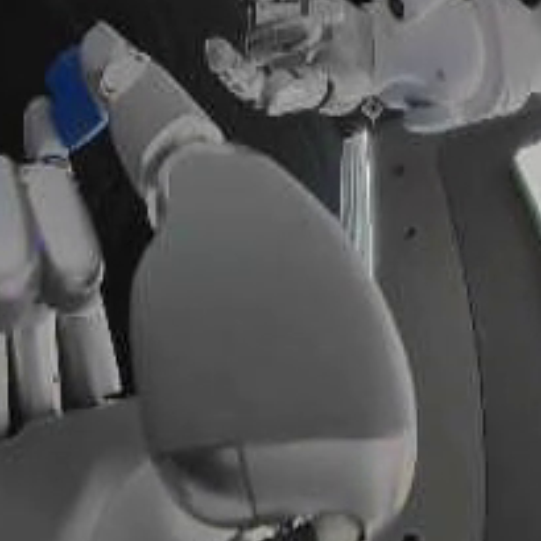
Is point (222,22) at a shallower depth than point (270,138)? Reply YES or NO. YES
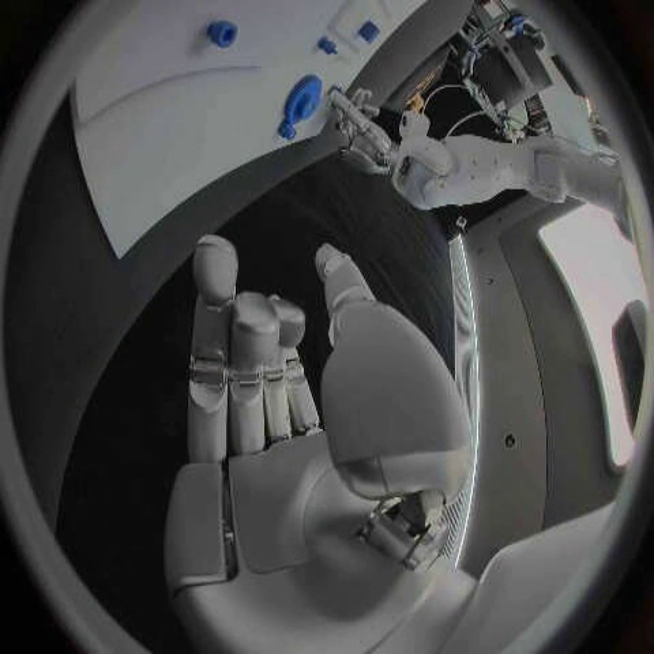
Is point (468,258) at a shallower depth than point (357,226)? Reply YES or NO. NO
